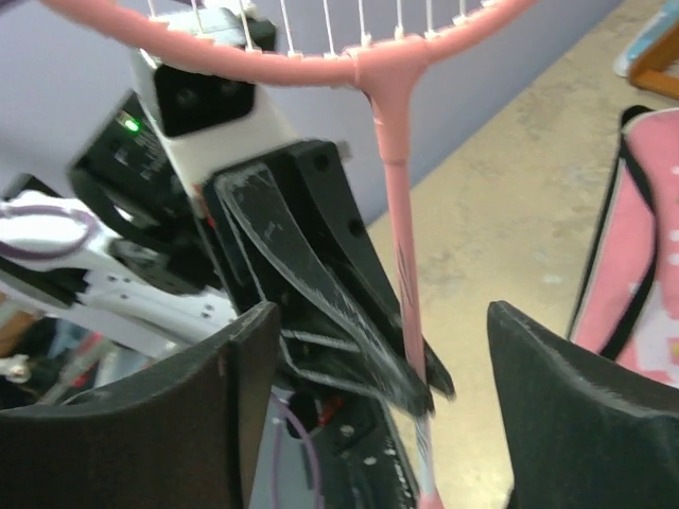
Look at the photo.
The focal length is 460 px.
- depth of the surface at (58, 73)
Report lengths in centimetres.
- It's roughly 62.3 centimetres from the lens.
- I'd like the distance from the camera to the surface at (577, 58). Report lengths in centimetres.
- 66.3 centimetres.
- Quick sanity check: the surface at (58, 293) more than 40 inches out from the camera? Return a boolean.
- false
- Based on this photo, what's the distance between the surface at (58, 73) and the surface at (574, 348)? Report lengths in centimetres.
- ~71.0 centimetres
